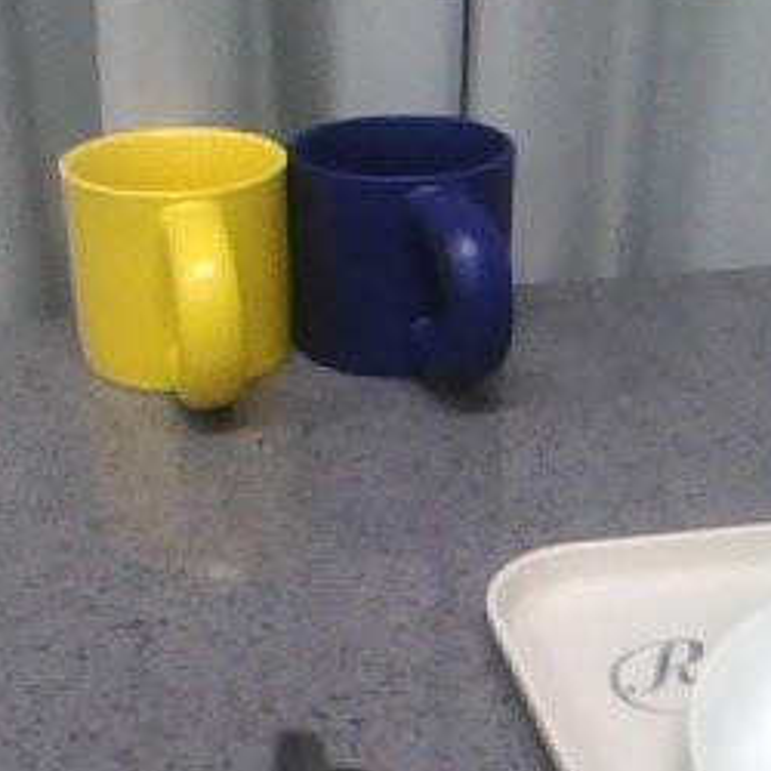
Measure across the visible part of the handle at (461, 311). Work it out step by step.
Actual size ~ 7.1 cm
Edges: (457, 188), (464, 385)
Size in the image = sqrt((464 - 457)**2 + (385 - 188)**2) = 197 px
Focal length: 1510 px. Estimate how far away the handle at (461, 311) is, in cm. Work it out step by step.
Distance = focal length * actual size / size in the image = 1510 * 7.1 / 197 = 54.4 cm
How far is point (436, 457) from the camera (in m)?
0.534
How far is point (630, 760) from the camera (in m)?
0.383
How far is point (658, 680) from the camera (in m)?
0.412
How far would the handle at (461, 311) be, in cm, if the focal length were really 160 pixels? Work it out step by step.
Distance = focal length * actual size / size in the image = 160 * 7.1 / 197 = 5.8 cm
